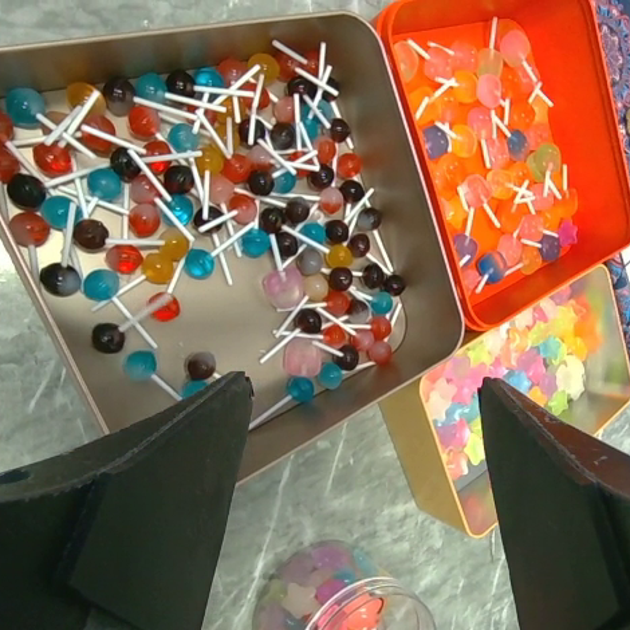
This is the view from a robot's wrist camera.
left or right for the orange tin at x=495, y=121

Horizontally, the orange tin at x=495, y=121 is offset from the gripper to the right.

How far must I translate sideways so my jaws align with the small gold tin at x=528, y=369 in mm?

The left/right gap between the gripper fingers and the small gold tin at x=528, y=369 measures 112 mm to the right.

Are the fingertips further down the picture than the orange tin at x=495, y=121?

Yes.

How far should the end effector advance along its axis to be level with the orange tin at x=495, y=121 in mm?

Along the tool axis, the orange tin at x=495, y=121 sits beyond the tool tip by 267 mm.

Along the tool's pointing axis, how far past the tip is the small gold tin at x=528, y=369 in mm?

Moving straight along its axis, the tool tip reaches the level of the small gold tin at x=528, y=369 after 147 mm.

